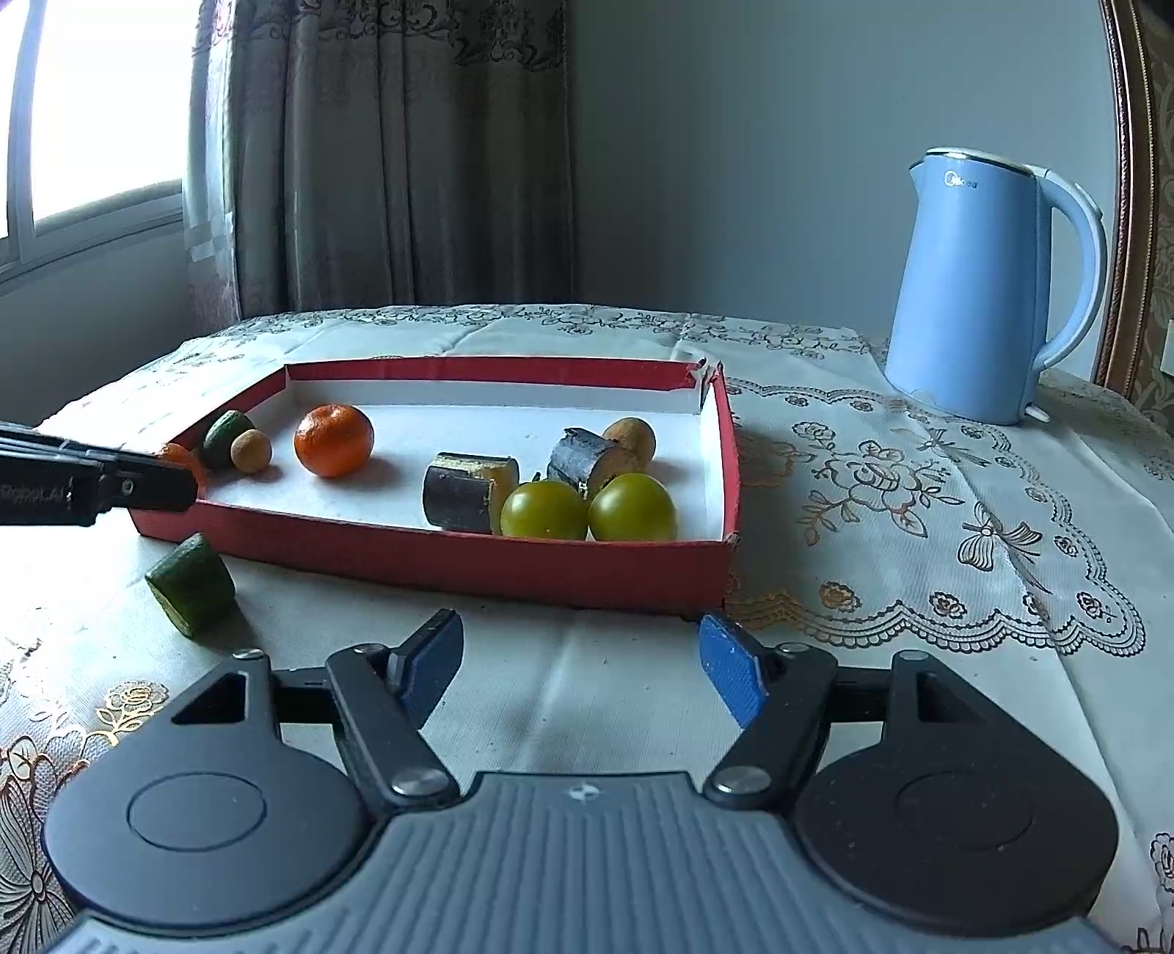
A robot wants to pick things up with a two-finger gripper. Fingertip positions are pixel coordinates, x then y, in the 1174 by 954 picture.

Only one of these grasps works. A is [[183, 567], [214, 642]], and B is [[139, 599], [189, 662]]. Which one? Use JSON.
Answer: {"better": "A", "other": "slips"}

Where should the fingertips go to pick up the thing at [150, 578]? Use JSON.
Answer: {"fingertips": [[159, 636], [247, 578]]}

